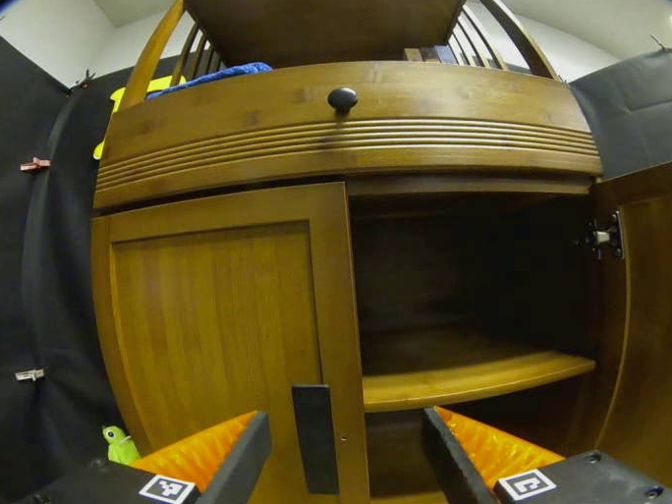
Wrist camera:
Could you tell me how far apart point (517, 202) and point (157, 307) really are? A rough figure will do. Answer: 43cm
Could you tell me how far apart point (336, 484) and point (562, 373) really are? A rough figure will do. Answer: 26cm
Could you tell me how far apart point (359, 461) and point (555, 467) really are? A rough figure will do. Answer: 25cm
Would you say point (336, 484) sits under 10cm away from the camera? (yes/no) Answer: no
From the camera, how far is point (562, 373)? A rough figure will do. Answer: 24cm
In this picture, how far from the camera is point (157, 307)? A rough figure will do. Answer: 27cm
